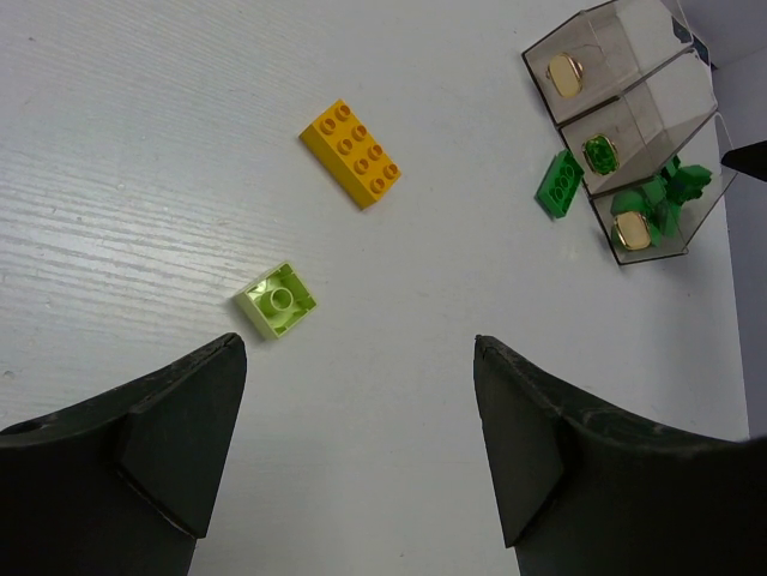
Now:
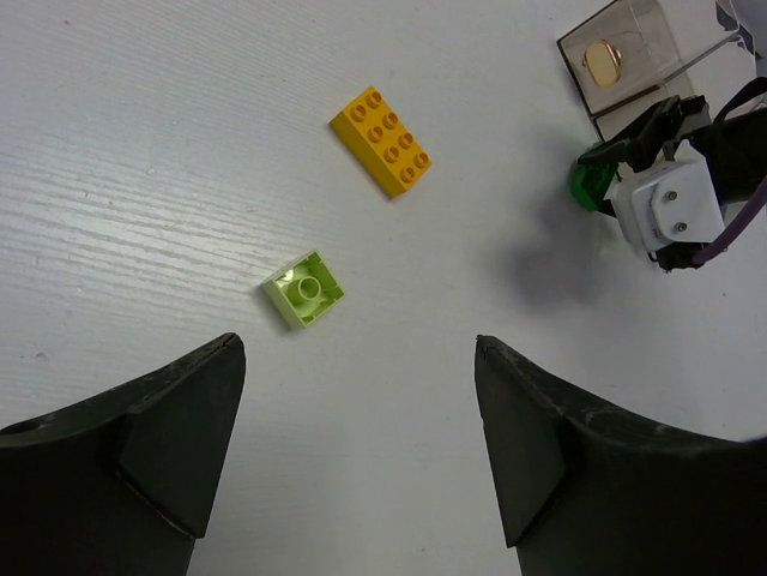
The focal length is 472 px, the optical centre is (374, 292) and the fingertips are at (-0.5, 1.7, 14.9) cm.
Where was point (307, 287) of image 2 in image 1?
[279, 298]
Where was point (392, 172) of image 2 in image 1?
[362, 183]
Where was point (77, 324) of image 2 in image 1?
[46, 341]
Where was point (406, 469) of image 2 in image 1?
[386, 477]
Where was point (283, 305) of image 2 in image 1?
[256, 316]
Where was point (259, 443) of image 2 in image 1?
[236, 454]
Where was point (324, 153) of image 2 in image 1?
[294, 165]
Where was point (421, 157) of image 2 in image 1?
[390, 168]
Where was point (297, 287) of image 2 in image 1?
[270, 298]
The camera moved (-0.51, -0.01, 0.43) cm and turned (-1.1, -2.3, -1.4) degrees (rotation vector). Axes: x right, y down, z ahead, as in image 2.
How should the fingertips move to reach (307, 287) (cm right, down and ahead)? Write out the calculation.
Same point in image 1: (279, 298)
Lens distortion: small
With the camera's turn undone = (279, 298) rotated by (1.1, 2.3, 1.4) degrees = (299, 287)
Disparity in x = 299 - 307 = -8 px, too small to triangulate
Depth ≈ 26.3 cm
Right of the camera = (x - centre x) * depth / focal length = (307 - 374) * 26.3 / 472 = -3.7 cm
Down from the camera = (y - centre y) * depth / focal length = (287 - 292) * 26.3 / 472 = -0.3 cm
Offset = (right, down, depth) - fingertips = (-3.7, -0.3, 26.3) - (-0.5, 1.7, 14.9) = (-3.2, -2.0, 11.4) cm
Between the fingers? no
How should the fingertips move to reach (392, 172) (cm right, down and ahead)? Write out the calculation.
Same point in image 1: (362, 183)
Lens distortion: small
With the camera's turn undone = (362, 183) rotated by (1.1, 2.3, 1.4) degrees = (384, 173)
Disparity in x = 384 - 392 = -8 px, too small to triangulate
Depth ≈ 29.6 cm
Right of the camera = (x - centre x) * depth / focal length = (392 - 374) * 29.6 / 472 = 1.1 cm
Down from the camera = (y - centre y) * depth / focal length = (172 - 292) * 29.6 / 472 = -7.5 cm
Offset = (right, down, depth) - fingertips = (1.1, -7.5, 29.6) - (-0.5, 1.7, 14.9) = (1.6, -9.2, 14.7) cm
Between the fingers? no
